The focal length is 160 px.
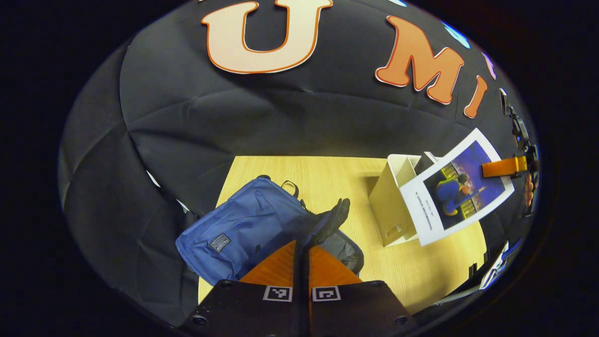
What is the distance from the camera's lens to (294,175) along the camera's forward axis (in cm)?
58.0

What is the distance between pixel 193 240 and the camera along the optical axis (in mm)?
224

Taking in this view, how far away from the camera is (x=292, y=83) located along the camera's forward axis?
0.374 metres

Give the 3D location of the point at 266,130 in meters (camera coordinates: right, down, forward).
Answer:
(-0.110, -0.146, 0.519)

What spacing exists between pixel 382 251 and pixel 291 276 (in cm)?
42.3

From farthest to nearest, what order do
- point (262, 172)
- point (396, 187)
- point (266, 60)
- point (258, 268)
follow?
point (262, 172) > point (396, 187) > point (266, 60) > point (258, 268)

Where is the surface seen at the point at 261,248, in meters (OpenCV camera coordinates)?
(-0.067, 0.160, 0.248)

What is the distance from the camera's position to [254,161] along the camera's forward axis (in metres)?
0.623

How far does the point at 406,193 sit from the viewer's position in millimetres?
311

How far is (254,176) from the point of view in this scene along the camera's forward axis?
56.6cm

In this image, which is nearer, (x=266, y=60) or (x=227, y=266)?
(x=227, y=266)

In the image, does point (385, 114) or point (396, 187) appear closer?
point (396, 187)

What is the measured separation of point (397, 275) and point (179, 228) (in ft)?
2.753

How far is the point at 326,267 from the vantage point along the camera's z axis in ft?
0.294

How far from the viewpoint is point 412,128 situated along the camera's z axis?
0.495m

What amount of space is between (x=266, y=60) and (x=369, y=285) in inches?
18.27

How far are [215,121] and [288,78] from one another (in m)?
0.276
